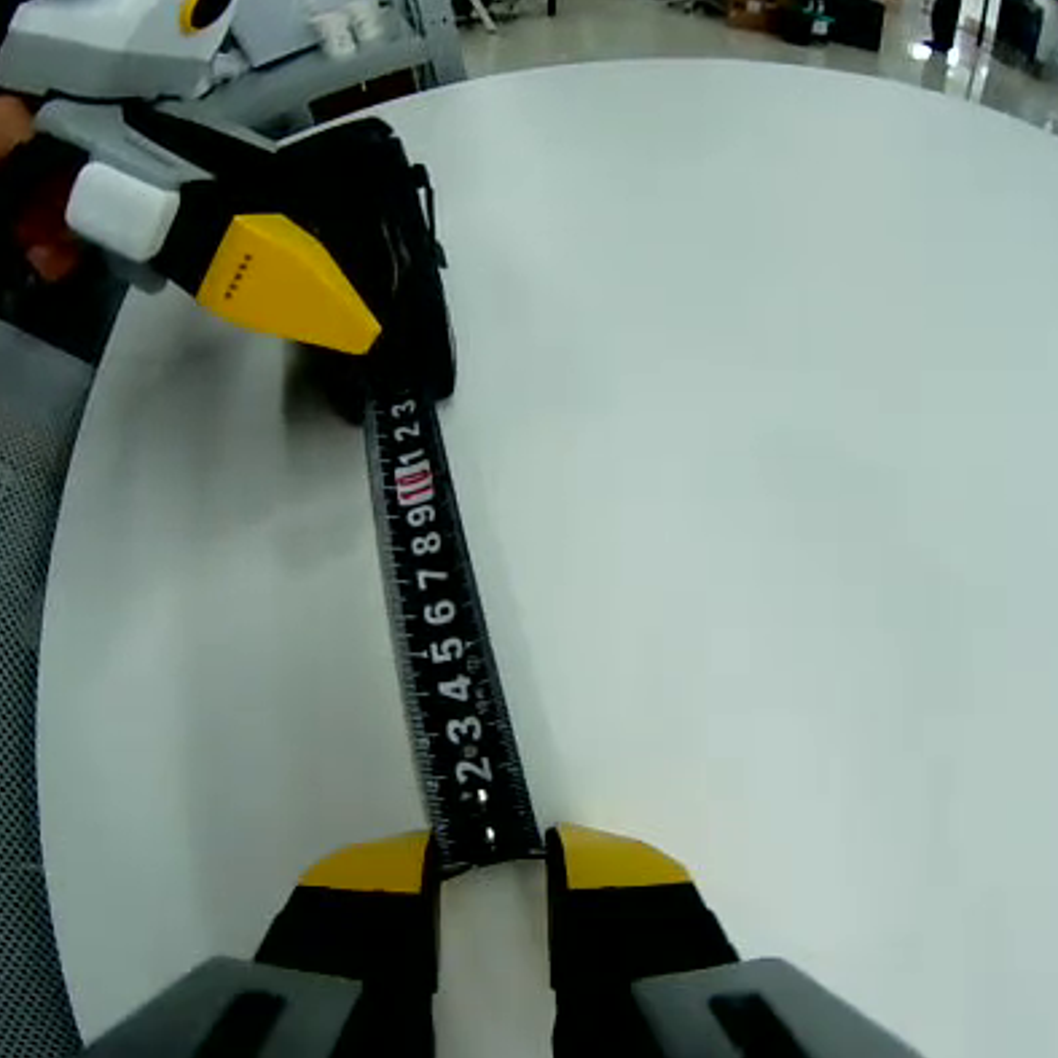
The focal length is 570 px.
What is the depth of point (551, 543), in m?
0.16
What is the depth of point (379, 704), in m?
0.15
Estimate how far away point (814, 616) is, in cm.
13.9
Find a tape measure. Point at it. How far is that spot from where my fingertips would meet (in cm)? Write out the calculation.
Where the fingertips would meet: pixel (516, 822), depth ≈ 12.5 cm
Tape measure: pixel (476, 798), depth ≈ 11.2 cm
Forward = object depth - fingertip depth = 11.2 - 12.5 = -1.3 cm
Right of the fingertips ≈ -0.9 cm
Down from the fingertips ≈ -1.2 cm
Straight-line distance = √(forward² + right² + down²) = √((-1.3)² + (-0.9)² + (-1.2)²) = 2.0 cm
